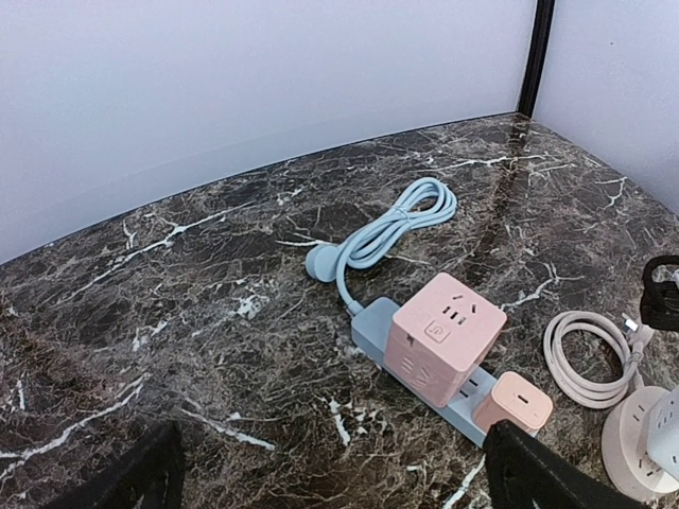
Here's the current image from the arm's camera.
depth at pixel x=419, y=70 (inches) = 22.9
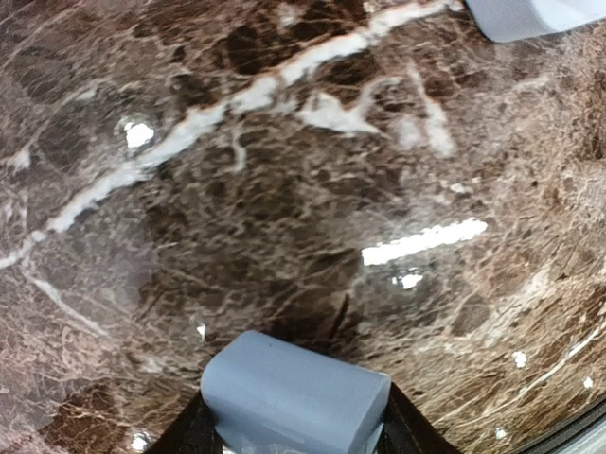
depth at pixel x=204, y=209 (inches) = 3.3
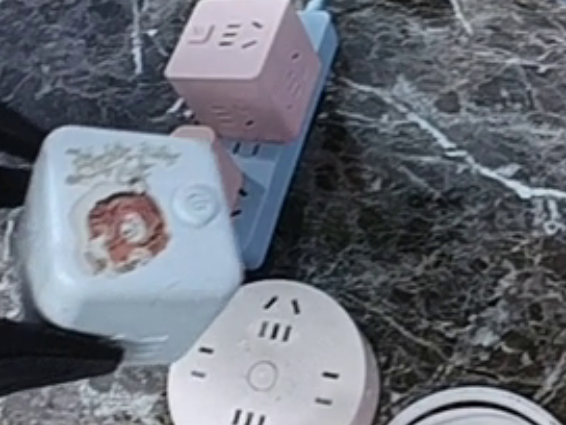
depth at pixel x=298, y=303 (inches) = 13.7
